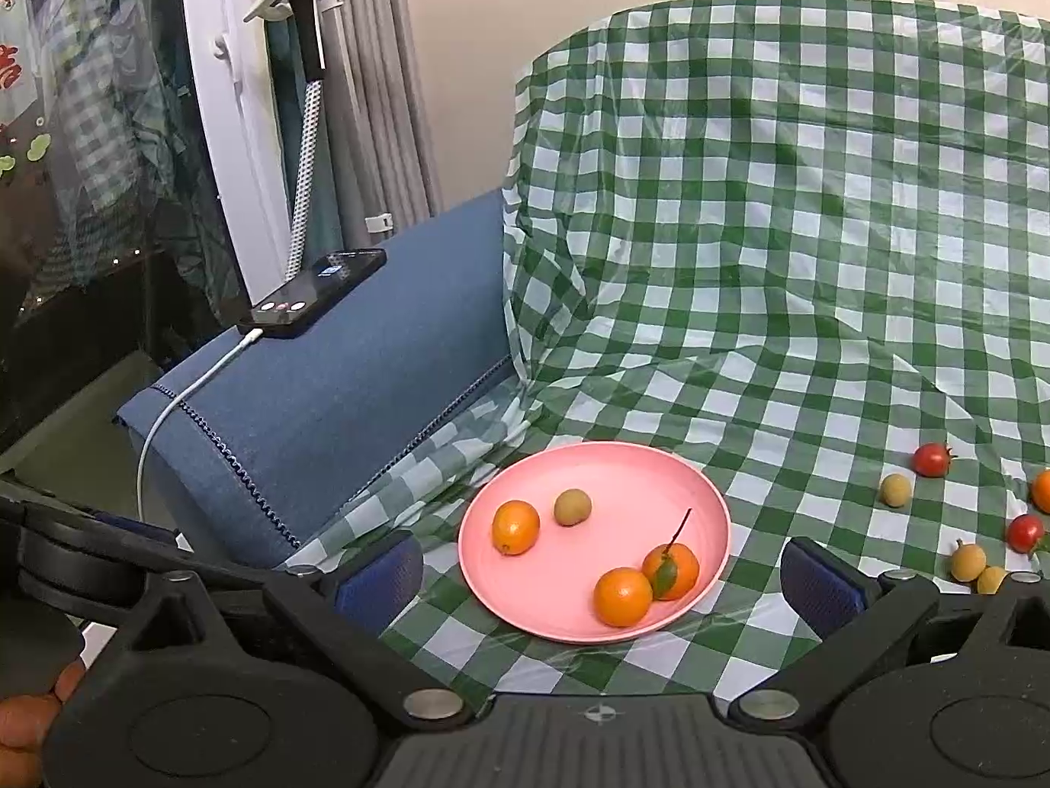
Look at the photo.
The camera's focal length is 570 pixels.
[request] If x-coordinates increased from the right edge toward the left edge, would the red cherry tomato at (1025, 532) have a higher x-coordinate than the orange fruit at (623, 591)?
[reply] No
[request] Is pulling the red cherry tomato at (1025, 532) to the left in the photo a way to move it away from the yellow-green fruit at (572, 508)?
[reply] No
